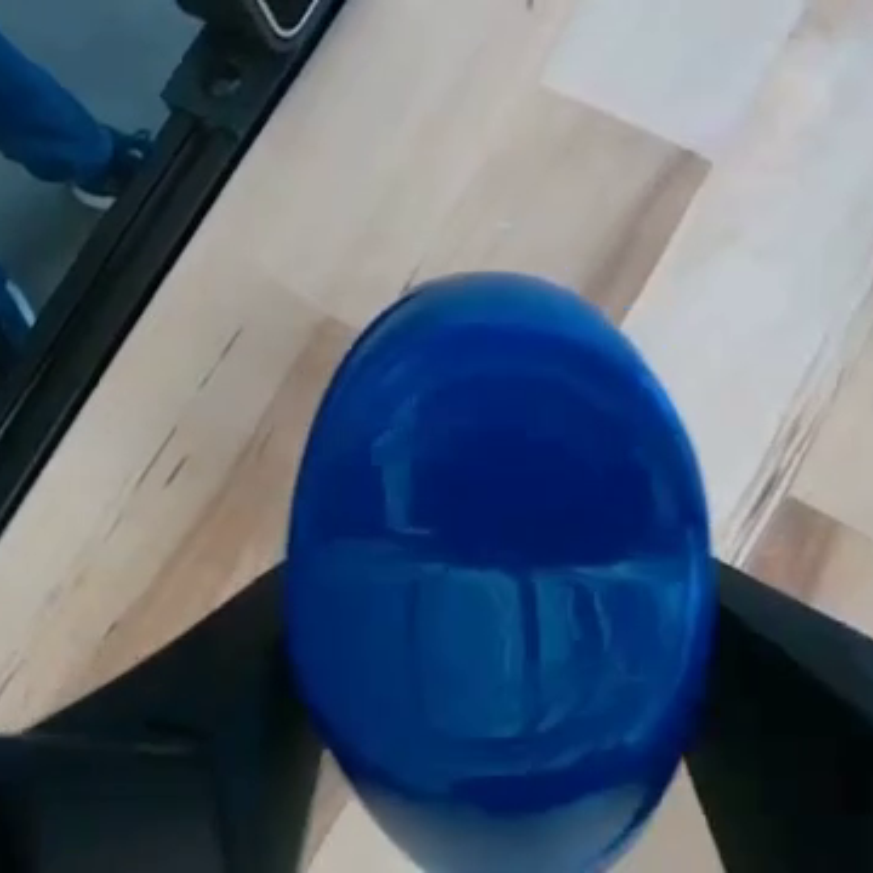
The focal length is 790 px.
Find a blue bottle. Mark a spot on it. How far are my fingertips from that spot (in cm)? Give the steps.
Where the fingertips would meet: at (502, 572), depth ≈ 10.9 cm
Blue bottle: at (503, 597), depth ≈ 7.5 cm
Ahead = object depth - fingertip depth = 7.5 - 10.9 = -3.4 cm
Right of the fingertips ≈ -0.3 cm
Down from the fingertips ≈ -0.3 cm
Straight-line distance = √(ahead² + right² + down²) = √((-3.4)² + (-0.3)² + (-0.3)²) = 3.4 cm
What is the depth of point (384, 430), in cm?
7.8
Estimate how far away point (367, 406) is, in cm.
8.0
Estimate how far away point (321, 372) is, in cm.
16.7
